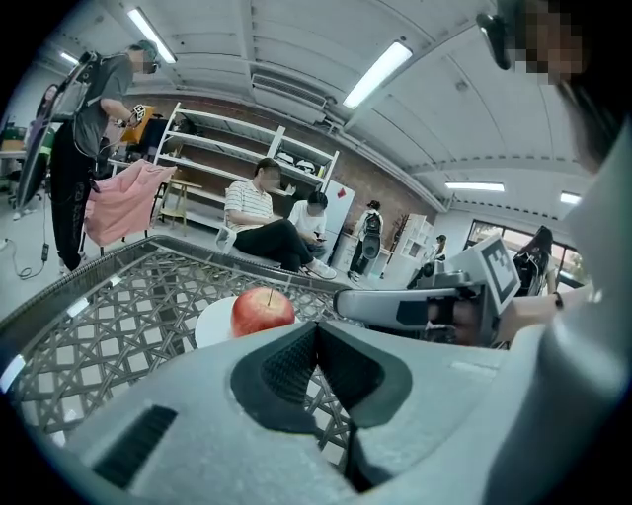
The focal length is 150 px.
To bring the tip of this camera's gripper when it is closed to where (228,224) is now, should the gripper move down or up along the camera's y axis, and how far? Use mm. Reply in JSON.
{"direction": "up", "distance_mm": 259}

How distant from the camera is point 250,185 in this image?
45.87 inches

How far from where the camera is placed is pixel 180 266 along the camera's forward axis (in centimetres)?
26.4

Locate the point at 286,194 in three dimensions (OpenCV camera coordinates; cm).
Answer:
(-45.6, -86.0, 223.9)

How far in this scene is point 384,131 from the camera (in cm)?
235.1

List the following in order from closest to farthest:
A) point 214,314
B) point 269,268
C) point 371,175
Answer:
point 214,314
point 269,268
point 371,175

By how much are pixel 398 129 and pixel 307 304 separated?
331.0 centimetres

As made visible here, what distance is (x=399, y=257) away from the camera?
380.2 centimetres

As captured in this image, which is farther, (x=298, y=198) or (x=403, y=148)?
(x=403, y=148)

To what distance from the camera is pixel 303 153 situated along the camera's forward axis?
2.46m

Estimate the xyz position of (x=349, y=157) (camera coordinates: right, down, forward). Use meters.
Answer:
(0.749, -2.087, 3.015)

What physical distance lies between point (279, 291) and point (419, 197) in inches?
194.81

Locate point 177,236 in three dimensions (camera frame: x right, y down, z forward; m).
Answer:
(-1.933, -0.183, 1.632)

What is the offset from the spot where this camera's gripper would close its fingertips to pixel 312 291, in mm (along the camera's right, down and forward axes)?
(-18, 68, 306)

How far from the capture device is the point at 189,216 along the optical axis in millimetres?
2097

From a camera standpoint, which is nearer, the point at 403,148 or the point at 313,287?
the point at 313,287

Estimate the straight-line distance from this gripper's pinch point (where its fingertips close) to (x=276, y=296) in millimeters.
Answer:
100

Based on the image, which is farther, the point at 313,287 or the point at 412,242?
the point at 412,242

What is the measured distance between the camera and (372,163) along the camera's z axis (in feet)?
10.41

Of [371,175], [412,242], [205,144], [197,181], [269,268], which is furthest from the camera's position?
[412,242]

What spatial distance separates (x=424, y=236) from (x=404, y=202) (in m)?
1.21

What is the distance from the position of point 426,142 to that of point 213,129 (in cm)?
416.7

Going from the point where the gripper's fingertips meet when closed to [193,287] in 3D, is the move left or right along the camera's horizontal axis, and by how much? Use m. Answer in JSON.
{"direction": "left", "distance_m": 0.246}

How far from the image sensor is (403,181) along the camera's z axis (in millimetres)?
3378

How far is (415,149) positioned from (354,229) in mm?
2275

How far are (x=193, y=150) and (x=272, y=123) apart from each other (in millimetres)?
1720

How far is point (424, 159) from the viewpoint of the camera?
257.9 centimetres
